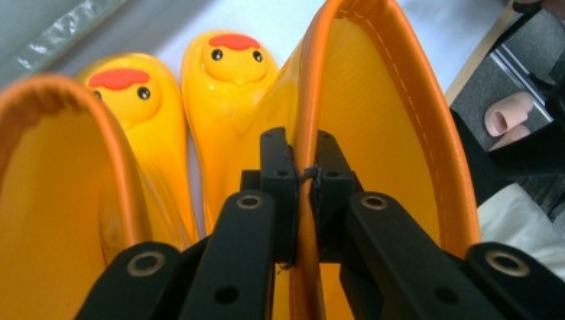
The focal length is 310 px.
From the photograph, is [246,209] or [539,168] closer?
[246,209]

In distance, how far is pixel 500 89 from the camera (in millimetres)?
1184

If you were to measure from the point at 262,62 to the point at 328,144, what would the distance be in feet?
0.511

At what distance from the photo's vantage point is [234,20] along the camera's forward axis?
277mm

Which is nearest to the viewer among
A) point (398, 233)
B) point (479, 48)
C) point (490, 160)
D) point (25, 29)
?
point (398, 233)

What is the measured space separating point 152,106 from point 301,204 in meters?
0.158

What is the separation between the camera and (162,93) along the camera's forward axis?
0.710 feet

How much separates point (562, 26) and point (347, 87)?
161.6cm

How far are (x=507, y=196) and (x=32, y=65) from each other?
0.557 metres

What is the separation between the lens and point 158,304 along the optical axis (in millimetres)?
51

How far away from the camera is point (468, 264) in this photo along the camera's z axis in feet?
0.203

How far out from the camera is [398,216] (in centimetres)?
7.3

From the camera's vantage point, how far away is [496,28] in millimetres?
371

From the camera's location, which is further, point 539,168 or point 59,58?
point 539,168

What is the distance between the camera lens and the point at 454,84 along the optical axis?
35.0 centimetres

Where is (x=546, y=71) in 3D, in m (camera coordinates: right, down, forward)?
(1.019, -0.340, 1.226)

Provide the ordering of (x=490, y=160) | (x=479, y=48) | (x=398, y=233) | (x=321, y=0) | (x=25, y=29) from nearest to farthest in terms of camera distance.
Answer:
(x=398, y=233), (x=25, y=29), (x=321, y=0), (x=479, y=48), (x=490, y=160)

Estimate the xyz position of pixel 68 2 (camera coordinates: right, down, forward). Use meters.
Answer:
(-0.168, -0.124, 0.240)

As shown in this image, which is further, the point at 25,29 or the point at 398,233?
the point at 25,29

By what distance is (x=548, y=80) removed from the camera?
1222 mm

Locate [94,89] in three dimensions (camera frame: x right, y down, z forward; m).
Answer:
(-0.121, -0.046, 0.197)

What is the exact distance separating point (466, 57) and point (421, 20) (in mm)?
65

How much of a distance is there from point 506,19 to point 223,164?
38.5 centimetres
